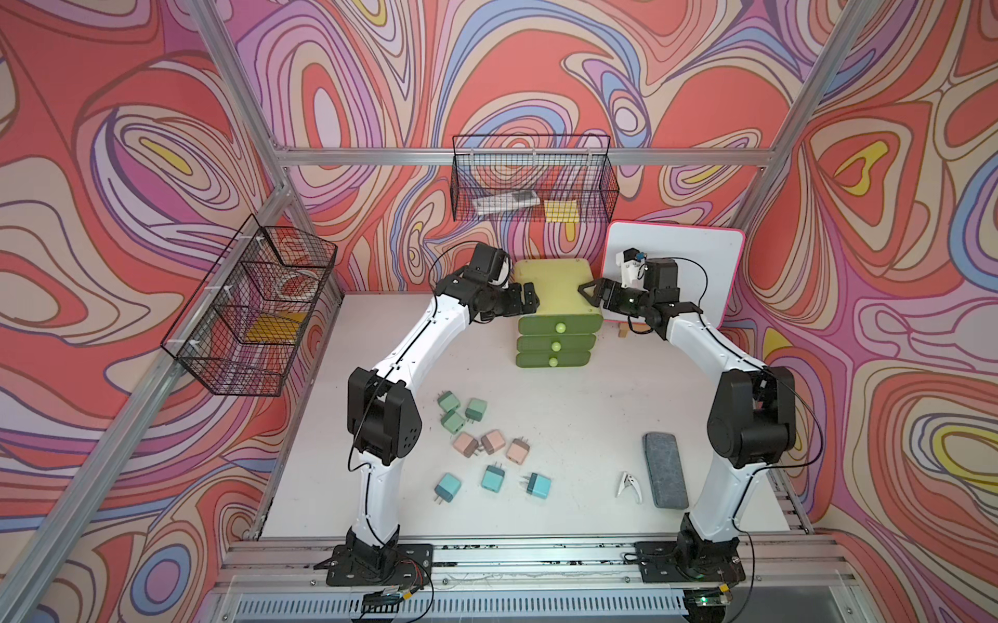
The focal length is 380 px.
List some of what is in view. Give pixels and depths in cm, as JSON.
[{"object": "green plug three", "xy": [451, 420], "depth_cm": 92.3}, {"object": "green plug two", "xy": [476, 407], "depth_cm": 95.5}, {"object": "green plug one", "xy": [448, 401], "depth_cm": 96.1}, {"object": "grey felt eraser", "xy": [668, 484], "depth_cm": 82.3}, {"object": "small white clip", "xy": [627, 479], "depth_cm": 83.9}, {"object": "grey box in back basket", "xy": [496, 201], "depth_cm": 90.3}]
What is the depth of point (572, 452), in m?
0.898
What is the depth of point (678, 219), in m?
1.067
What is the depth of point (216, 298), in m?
0.693
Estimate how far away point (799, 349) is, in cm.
84.4
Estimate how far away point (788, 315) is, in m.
0.883
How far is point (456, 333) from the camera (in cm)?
63.0
